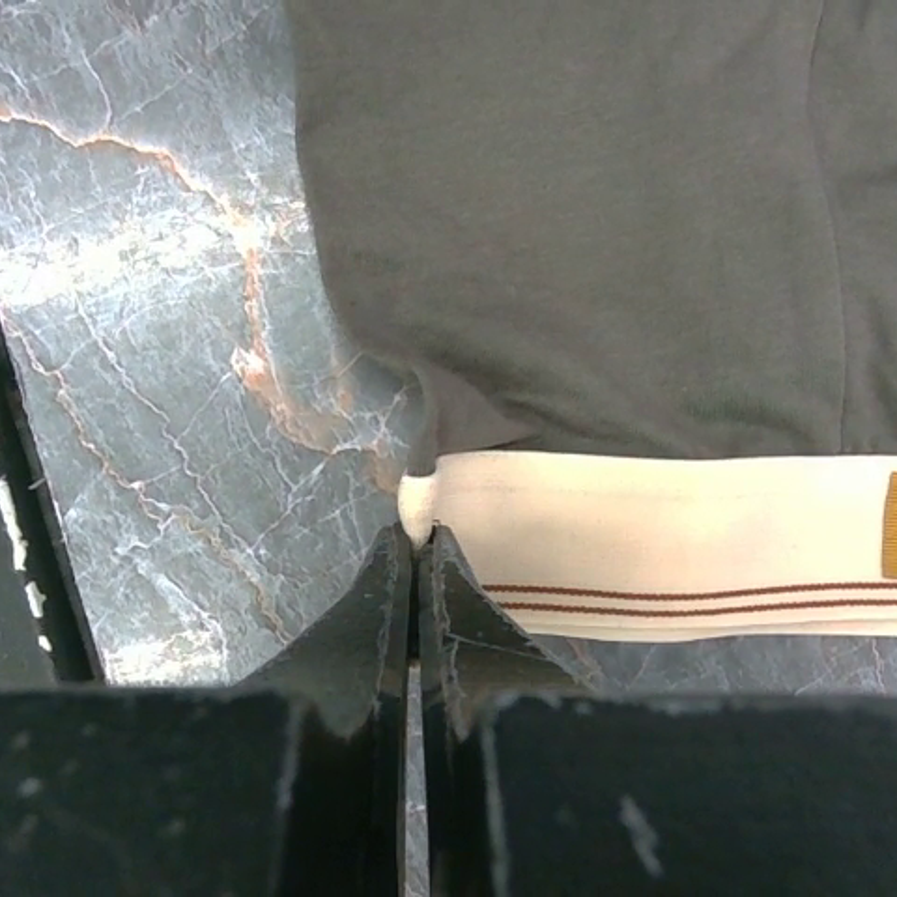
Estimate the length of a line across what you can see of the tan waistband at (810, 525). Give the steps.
Actual span ≈ 3.8 cm
Opposite edges: (809, 632), (811, 459)
Span in the image = √((811 - 809)² + (632 - 459)²) = 173 px
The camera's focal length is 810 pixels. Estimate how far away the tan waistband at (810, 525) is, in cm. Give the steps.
Depth = focal length · actual span / span in the image = 810 · 3.8 / 173 = 17.8 cm
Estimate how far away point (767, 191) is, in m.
0.164
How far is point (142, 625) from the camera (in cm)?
15.7
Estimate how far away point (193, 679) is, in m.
0.158
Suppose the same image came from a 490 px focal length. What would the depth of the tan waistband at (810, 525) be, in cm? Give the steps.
Depth = focal length · actual span / span in the image = 490 · 3.8 / 173 = 10.8 cm
